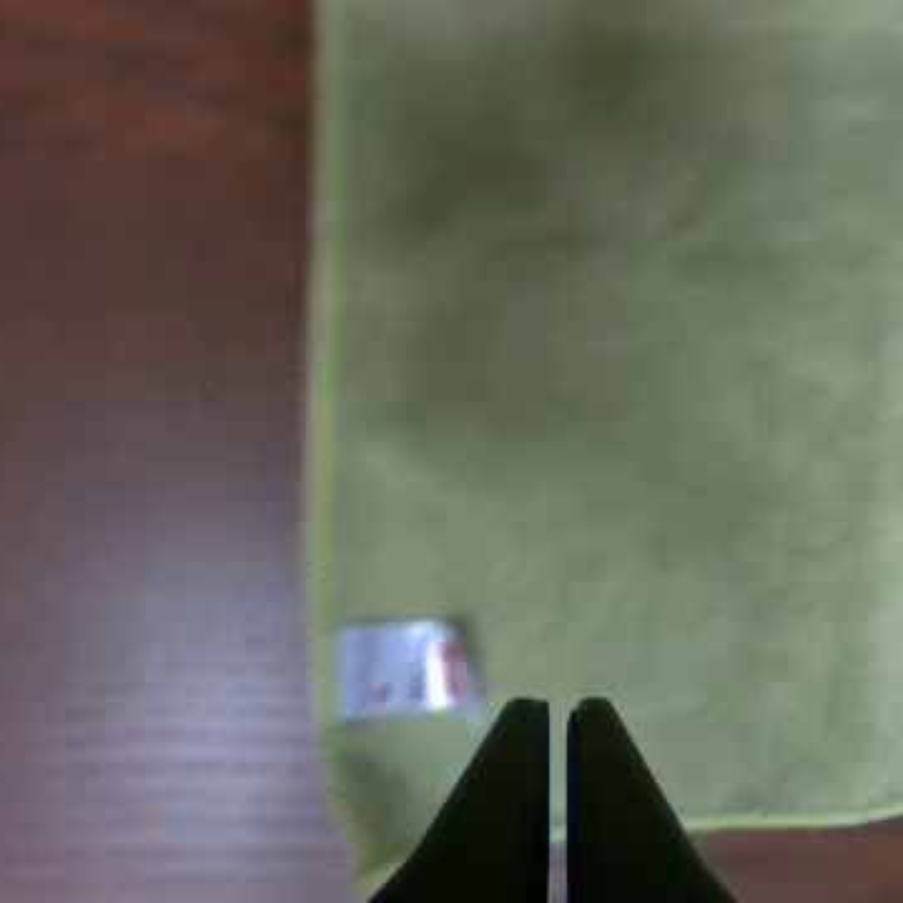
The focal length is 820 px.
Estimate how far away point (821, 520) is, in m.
0.21
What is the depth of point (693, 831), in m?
0.22
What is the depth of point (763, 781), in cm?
21.9
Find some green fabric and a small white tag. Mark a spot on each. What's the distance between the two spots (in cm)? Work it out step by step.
Green fabric: at (834, 289), depth ≈ 20.5 cm
Small white tag: at (405, 675), depth ≈ 19.8 cm
Gap in the image plane ≈ 14.3 cm
Depth gap = 20.5 - 19.8 = 0.7 cm
Total distance = √(gap in the image plane² + depth gap²) = √(14.3² + 0.7²) = 14.3 cm
